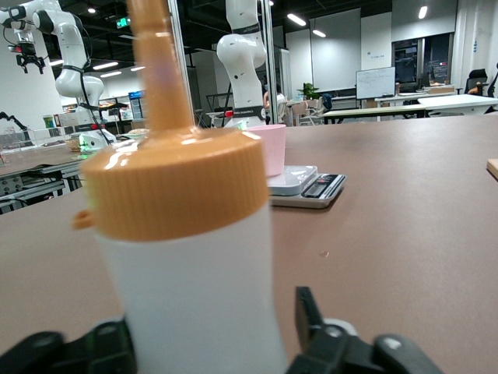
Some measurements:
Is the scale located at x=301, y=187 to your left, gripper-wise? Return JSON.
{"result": false}

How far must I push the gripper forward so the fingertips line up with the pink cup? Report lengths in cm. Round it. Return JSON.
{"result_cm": 35}

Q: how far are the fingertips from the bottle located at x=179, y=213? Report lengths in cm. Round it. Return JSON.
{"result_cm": 10}

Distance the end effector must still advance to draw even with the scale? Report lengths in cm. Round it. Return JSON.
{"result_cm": 32}

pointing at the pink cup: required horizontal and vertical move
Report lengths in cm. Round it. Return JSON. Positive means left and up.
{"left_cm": -5, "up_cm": 11}

